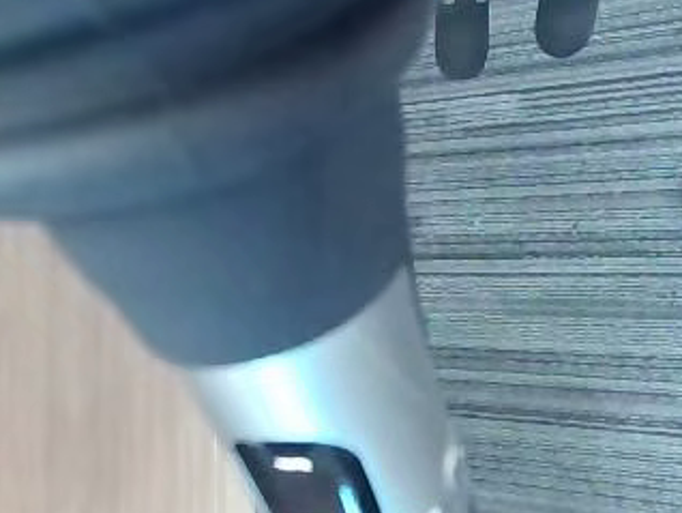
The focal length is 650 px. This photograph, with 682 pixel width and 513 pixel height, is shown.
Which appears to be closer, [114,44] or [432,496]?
[114,44]

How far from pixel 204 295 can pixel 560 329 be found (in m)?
0.585

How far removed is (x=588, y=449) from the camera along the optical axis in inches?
23.36

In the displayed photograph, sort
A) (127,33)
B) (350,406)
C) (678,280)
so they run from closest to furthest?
(127,33) < (350,406) < (678,280)

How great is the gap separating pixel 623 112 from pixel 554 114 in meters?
0.060

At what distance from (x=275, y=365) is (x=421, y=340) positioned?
17mm

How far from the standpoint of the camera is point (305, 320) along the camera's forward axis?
62 millimetres

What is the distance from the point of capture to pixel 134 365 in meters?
0.737

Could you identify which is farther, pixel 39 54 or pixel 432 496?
pixel 432 496

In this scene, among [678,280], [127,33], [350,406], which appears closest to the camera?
[127,33]

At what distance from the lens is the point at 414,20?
0.185 ft

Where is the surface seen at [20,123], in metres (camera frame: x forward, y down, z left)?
(0.051, -0.010, 0.024)

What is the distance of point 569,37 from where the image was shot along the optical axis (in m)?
0.192

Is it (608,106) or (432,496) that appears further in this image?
(608,106)

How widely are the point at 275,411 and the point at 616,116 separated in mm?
580

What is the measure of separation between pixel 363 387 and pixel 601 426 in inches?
23.10

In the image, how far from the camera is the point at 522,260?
2.014 ft

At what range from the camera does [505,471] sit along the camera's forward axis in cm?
63.1

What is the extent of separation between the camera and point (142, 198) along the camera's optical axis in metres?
0.052

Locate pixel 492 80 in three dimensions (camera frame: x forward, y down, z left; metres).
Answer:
(0.620, -0.171, -0.146)

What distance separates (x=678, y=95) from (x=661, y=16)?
0.236ft

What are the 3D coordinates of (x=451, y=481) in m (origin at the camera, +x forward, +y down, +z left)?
(0.081, 0.027, -0.013)

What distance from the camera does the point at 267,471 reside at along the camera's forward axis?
72 millimetres
